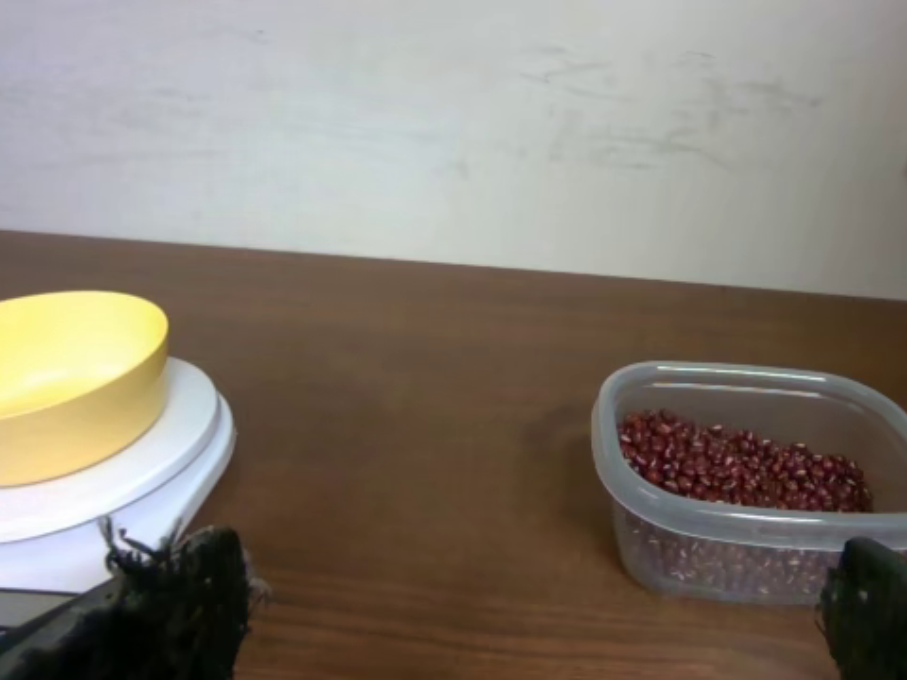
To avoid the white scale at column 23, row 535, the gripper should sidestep right.
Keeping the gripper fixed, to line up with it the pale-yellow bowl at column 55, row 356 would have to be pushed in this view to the right.
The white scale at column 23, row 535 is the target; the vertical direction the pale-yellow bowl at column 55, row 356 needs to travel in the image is down.
